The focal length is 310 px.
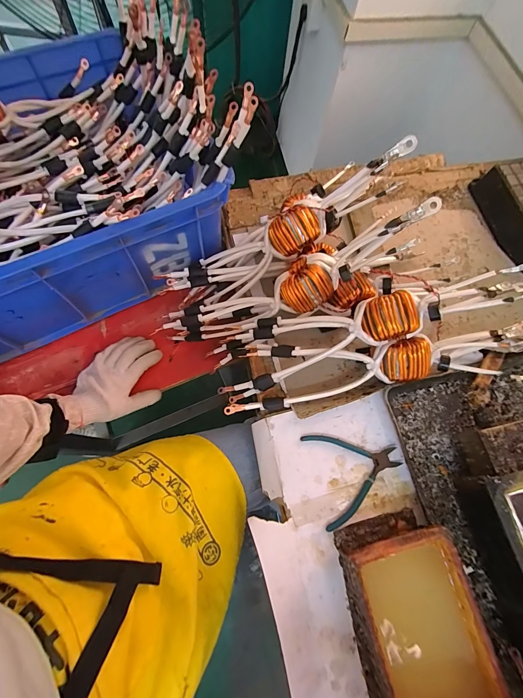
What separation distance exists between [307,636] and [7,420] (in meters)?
0.442

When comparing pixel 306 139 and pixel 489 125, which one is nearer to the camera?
pixel 489 125

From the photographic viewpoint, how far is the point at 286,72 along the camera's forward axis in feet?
4.411

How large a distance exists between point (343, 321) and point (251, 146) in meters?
1.563

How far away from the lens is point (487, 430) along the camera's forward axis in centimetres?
42.9

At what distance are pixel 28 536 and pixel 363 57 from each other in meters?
1.346

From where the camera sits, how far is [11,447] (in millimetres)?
370

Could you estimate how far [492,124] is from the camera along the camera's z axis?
1054mm

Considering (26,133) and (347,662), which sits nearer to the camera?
(347,662)

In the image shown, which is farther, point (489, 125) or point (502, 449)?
point (489, 125)

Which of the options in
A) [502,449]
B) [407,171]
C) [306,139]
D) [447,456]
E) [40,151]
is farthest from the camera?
[306,139]

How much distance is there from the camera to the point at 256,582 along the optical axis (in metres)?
1.090

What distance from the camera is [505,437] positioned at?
16.77 inches

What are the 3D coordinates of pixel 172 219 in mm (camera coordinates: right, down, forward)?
(-133, -193, 468)

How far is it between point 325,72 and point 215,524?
162.6 cm

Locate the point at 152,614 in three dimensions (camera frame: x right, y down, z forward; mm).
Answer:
(-132, 321, 380)

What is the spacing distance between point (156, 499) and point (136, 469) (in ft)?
0.181

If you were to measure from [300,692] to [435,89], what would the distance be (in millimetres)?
1523

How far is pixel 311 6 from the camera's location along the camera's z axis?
38.76 inches

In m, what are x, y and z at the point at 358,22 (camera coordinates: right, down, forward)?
(0.255, -0.858, 0.825)

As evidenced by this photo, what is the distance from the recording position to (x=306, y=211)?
0.487 m

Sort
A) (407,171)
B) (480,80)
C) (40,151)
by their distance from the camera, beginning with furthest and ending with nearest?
(480,80)
(407,171)
(40,151)

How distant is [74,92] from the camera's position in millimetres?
586
